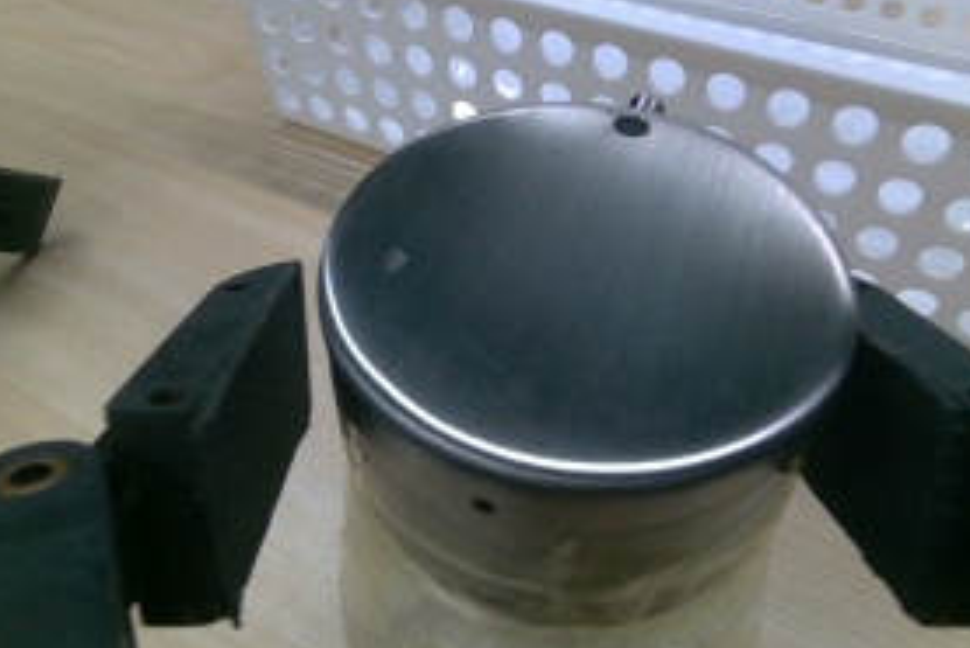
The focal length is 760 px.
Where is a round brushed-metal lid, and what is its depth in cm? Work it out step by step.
Position in the image: (590, 292)
Edge pixels: (323, 294), (852, 294)
Size in pixels = 852 - 323 = 529 px
True size ≈ 4.3 cm
Depth = focal length × true size / size in pixels = 760 × 4.3 / 529 = 6.2 cm
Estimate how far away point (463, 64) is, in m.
0.207
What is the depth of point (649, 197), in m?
0.069
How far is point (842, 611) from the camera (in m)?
0.151
